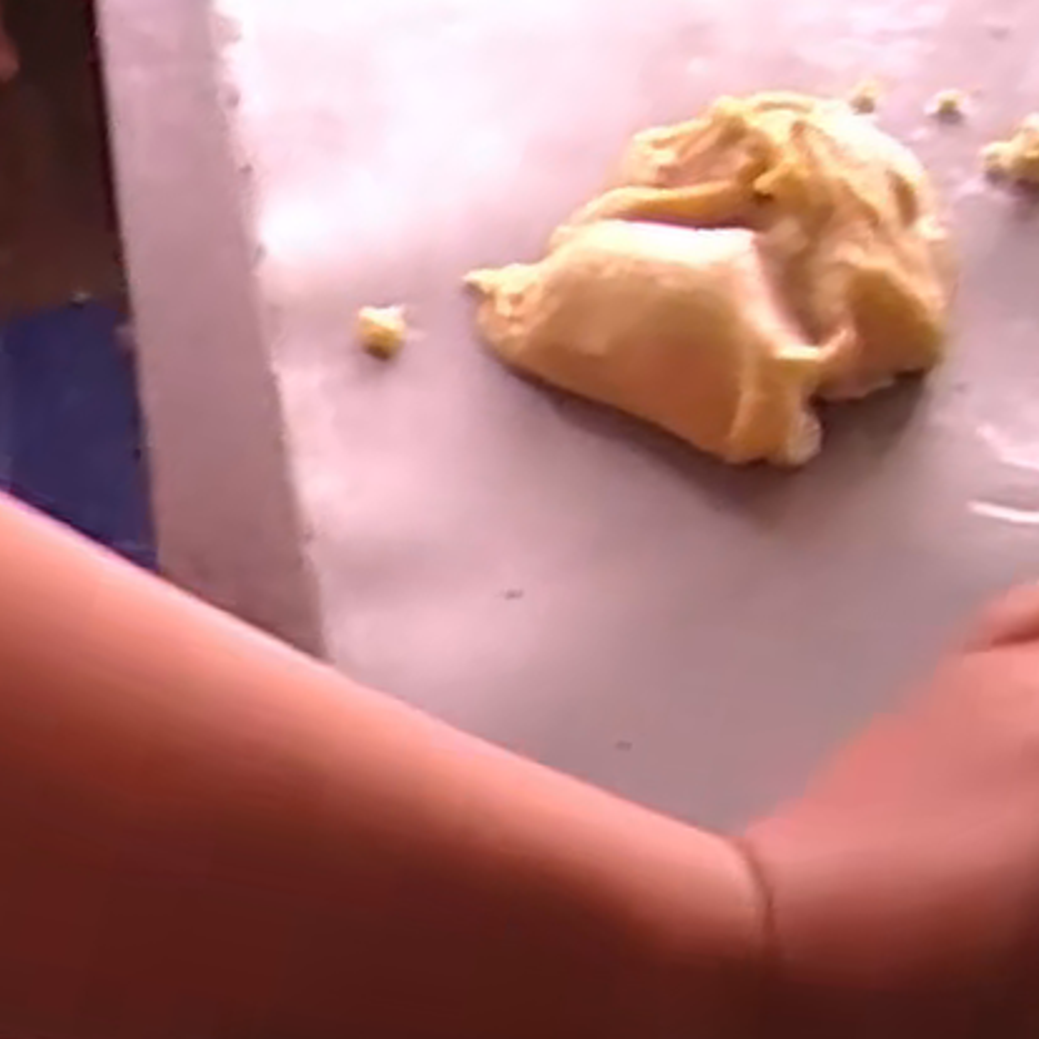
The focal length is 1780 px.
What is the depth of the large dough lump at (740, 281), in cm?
50.3
